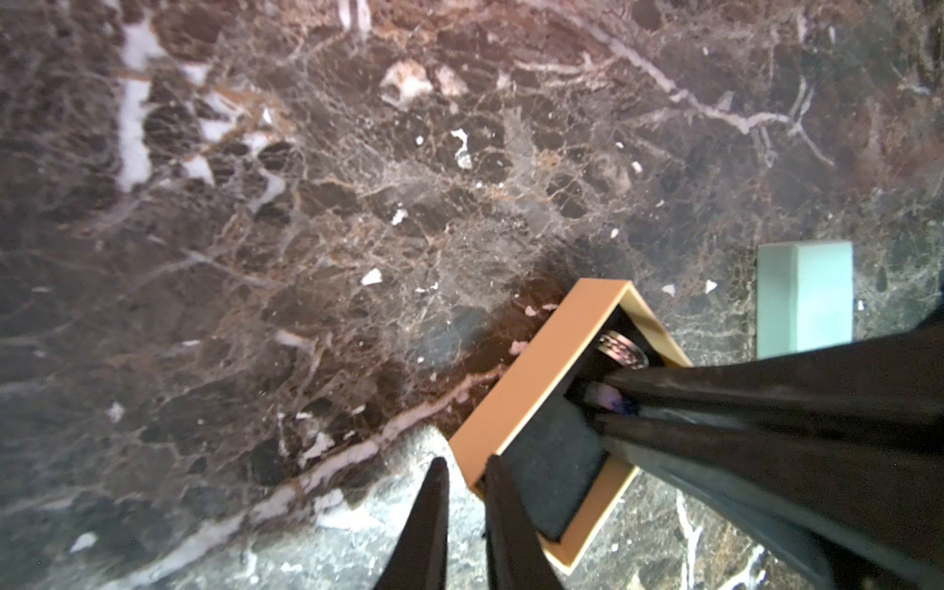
In gripper coordinates, the offset from the fingertips to the box located at (598, 300) is 45 mm right, 34 mm up and 35 mm forward.
